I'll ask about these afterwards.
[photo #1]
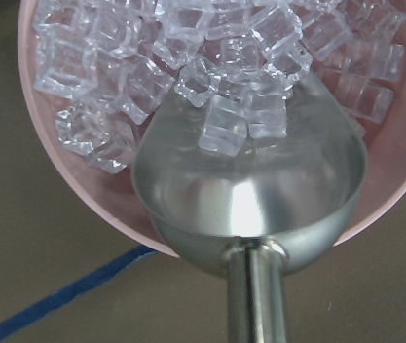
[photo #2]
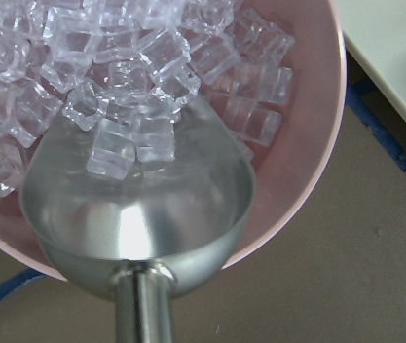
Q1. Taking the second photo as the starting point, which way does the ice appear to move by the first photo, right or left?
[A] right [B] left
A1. A

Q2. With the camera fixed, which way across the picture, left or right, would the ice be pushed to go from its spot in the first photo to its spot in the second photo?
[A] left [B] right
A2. A

